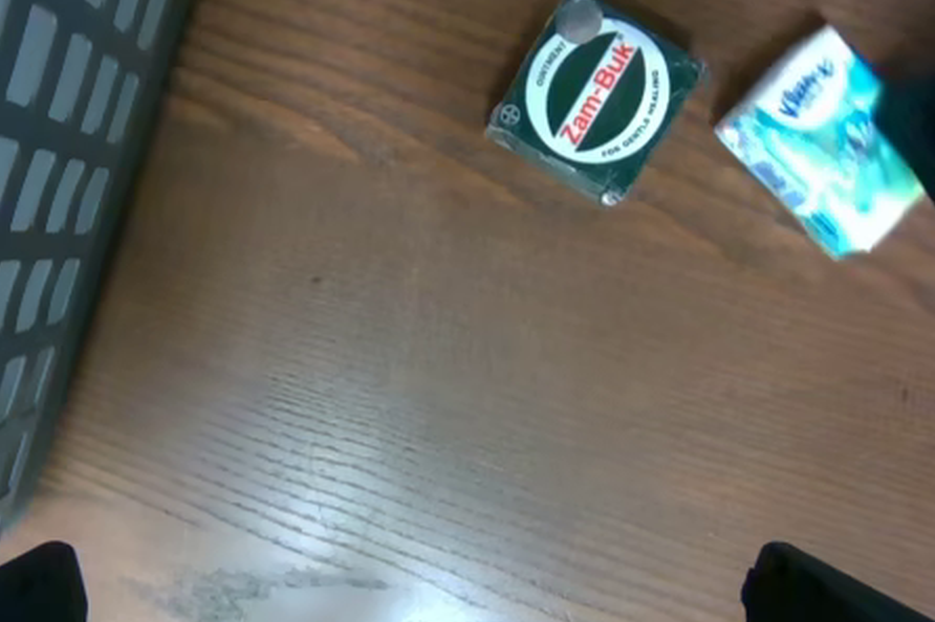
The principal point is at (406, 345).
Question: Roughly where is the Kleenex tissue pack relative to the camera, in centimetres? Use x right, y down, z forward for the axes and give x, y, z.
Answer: 15.2, -8.1, 26.1

